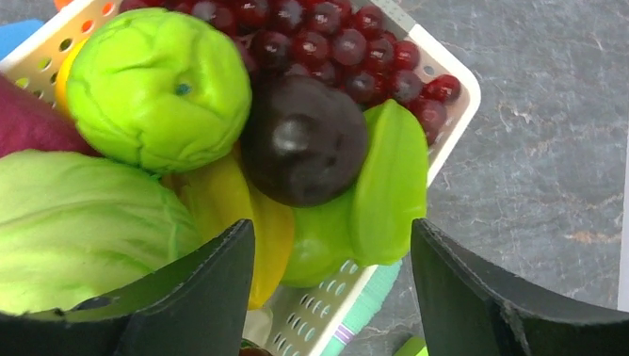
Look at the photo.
> Distance from camera to pixel (254, 72): does it exceed 30 cm?
nope
> I'm checking: pixel (295, 160) further than 40 cm from the camera?
nope
> I'd like the distance from the camera to pixel (519, 337). Give it in centimeters. Tell me briefly.
Along the camera's viewing axis, pixel (519, 337) is 6.0 cm out.
> What's the spatial distance between pixel (3, 240) and pixel (429, 218)? Give it in centimeters. Tell me briefly.
As the crow flies, pixel (3, 240) to pixel (429, 218) is 28.4 cm.
> Which of these is closer to the viewer: pixel (137, 206) or pixel (429, 218)? Tell me briefly.
Out of pixel (137, 206) and pixel (429, 218), closest to the camera is pixel (137, 206).
